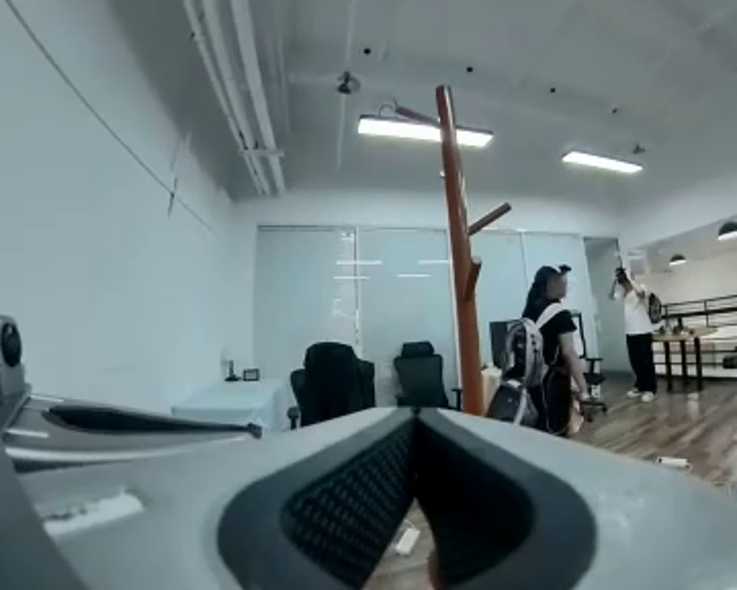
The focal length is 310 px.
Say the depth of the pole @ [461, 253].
1.6 ft.
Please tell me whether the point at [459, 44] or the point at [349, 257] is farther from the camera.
The point at [349, 257].
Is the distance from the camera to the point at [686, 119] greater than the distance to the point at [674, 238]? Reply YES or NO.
NO.
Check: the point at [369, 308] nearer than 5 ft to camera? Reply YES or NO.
NO.
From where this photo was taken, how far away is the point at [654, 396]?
9.4 ft.
